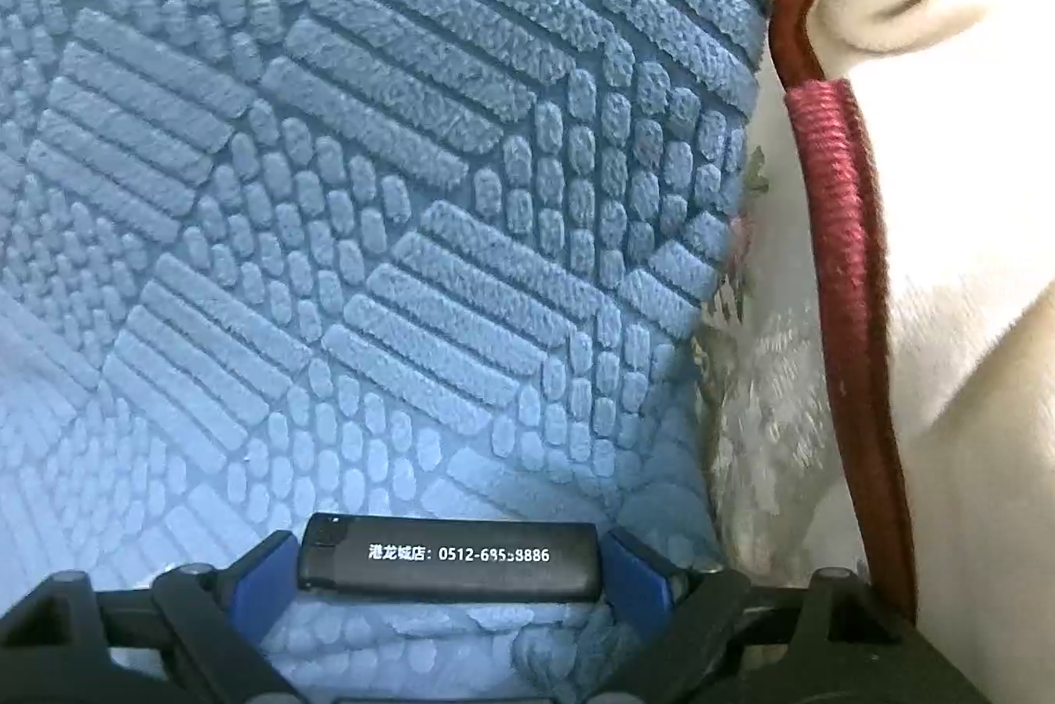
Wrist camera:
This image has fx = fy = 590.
- Tell me if the black USB stick would slide into a 3 centimeters opening without touching the sides.
a: Yes b: No
- a
- Figure out the length of the black USB stick.
a: 6.9 centimeters b: 2.9 centimeters c: 10.6 centimeters d: 4.5 centimeters
- a
- How far is the black USB stick from me, looking through this camera?
a: 7.6 centimeters b: 12.9 centimeters
- b
